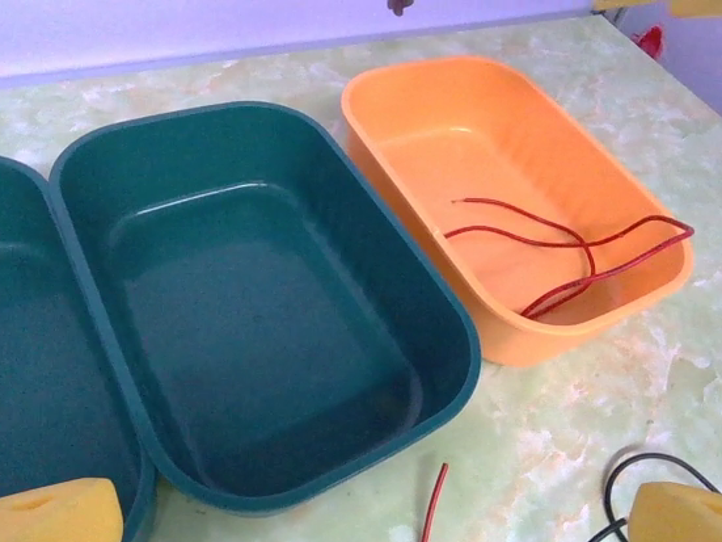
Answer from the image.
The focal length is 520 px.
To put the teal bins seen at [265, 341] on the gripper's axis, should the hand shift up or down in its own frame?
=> In the gripper's own frame, the vertical direction toward the teal bins seen at [265, 341] is down.
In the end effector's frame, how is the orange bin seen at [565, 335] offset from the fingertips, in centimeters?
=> Move 9.9 centimeters to the right, 6.9 centimeters down and 16.4 centimeters forward.
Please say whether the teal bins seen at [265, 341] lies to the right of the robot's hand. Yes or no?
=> no
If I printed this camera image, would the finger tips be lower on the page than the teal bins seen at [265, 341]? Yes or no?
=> Yes.
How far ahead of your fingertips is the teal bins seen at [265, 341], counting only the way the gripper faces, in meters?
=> 0.192 meters ahead.
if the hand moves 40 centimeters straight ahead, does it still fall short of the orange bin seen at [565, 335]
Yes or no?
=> no
